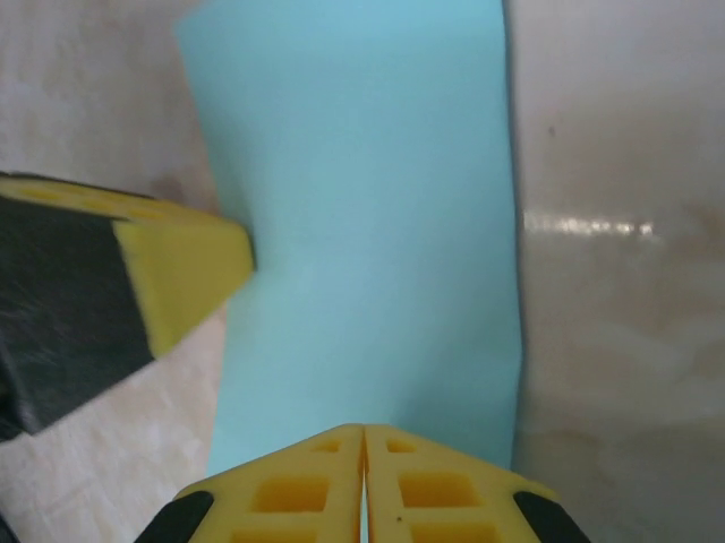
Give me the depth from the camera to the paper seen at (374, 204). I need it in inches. The camera is 4 inches from the paper seen at (374, 204).
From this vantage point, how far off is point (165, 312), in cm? Close to 10 centimetres.
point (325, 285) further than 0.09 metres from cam Yes
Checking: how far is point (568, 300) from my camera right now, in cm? It's about 8 centimetres away.
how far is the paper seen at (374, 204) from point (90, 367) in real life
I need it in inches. About 3 inches, straight-line.
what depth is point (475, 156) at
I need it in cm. Its depth is about 9 centimetres.
